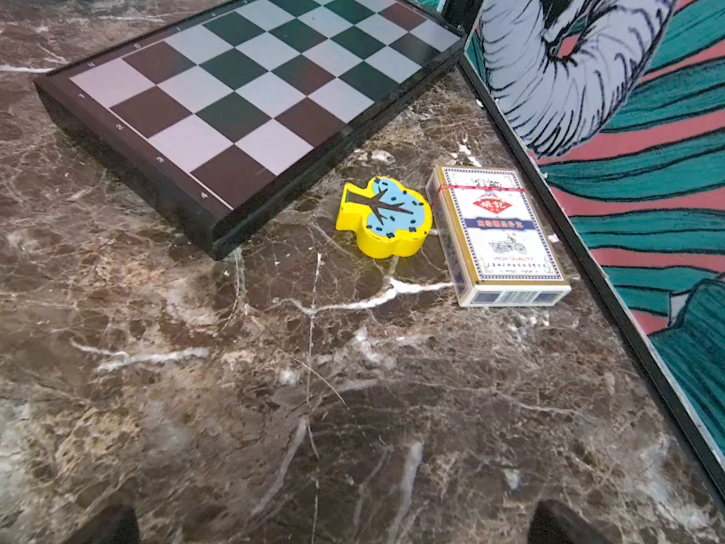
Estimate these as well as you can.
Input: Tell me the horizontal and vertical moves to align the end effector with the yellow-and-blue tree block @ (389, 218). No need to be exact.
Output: right 3 cm, up 2 cm
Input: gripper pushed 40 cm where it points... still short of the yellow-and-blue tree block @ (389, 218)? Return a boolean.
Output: false
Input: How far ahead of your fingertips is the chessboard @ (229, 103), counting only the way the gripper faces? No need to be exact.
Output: roughly 19 cm
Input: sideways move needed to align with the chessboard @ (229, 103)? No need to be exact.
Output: left 6 cm
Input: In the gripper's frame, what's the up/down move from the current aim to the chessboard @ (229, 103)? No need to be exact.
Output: up 8 cm
